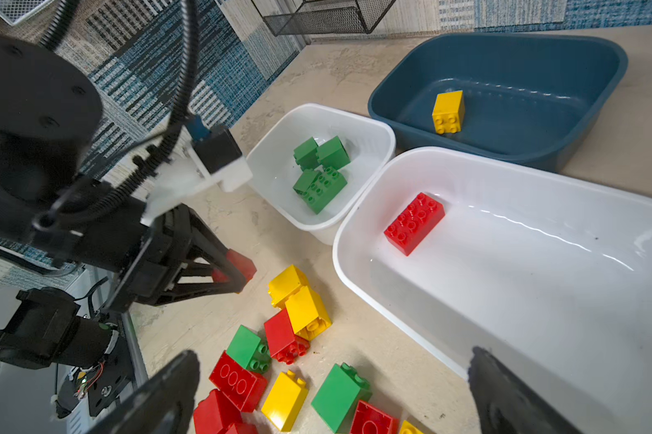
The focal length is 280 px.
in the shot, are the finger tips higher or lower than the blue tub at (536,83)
In the shot, the finger tips appear lower than the blue tub at (536,83).
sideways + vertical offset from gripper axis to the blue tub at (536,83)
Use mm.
Move 249 mm right and 65 mm up.
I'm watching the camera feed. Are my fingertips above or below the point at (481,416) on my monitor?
The fingertips appear above the point at (481,416) in the image.
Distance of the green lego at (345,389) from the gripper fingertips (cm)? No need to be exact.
About 18 cm from the green lego at (345,389).
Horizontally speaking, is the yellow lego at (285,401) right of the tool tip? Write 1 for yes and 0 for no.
0
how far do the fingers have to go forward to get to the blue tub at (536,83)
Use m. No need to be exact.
Around 0.30 m forward.
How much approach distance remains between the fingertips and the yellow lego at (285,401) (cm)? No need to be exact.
11 cm in the pointing direction.
